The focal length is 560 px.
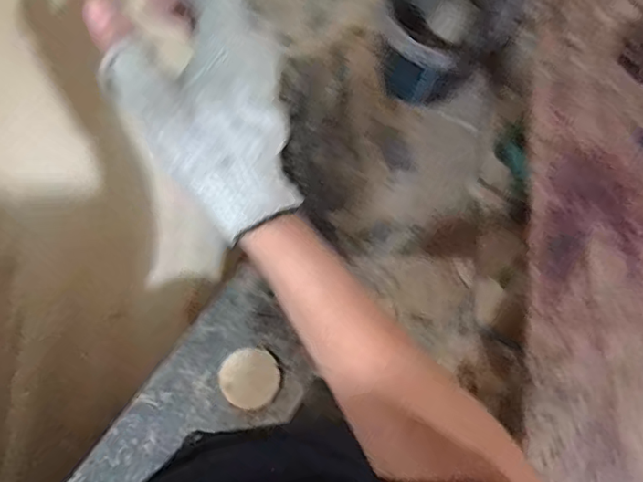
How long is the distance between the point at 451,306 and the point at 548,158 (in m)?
0.740

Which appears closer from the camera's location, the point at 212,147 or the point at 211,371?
the point at 212,147

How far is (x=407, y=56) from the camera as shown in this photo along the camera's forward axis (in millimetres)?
1337

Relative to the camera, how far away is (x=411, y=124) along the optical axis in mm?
1354

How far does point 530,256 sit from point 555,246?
0.116 ft

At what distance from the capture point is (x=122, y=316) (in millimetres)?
596

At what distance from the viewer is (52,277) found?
0.438 m

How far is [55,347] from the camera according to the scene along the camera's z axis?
0.465 m

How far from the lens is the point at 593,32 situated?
0.683 m

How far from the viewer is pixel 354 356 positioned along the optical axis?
329 mm

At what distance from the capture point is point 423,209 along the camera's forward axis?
1352mm

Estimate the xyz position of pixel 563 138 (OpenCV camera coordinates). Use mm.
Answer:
(290, -123, 655)

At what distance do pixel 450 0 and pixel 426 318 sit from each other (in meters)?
0.754

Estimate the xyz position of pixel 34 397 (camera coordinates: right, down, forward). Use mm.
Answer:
(-220, 120, 443)

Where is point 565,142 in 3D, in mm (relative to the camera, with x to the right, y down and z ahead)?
(293, -118, 655)

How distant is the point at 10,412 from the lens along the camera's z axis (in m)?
0.419

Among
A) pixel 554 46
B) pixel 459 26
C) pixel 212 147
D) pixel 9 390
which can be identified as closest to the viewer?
pixel 212 147

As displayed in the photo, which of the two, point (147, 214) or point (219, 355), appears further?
point (219, 355)

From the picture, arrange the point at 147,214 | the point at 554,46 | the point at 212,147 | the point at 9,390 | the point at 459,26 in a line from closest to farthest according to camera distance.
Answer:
1. the point at 212,147
2. the point at 9,390
3. the point at 147,214
4. the point at 554,46
5. the point at 459,26

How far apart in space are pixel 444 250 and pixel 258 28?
717 millimetres

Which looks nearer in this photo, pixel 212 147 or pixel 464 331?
pixel 212 147

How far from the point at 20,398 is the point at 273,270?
9.55 inches

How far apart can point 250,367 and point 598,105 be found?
956 mm
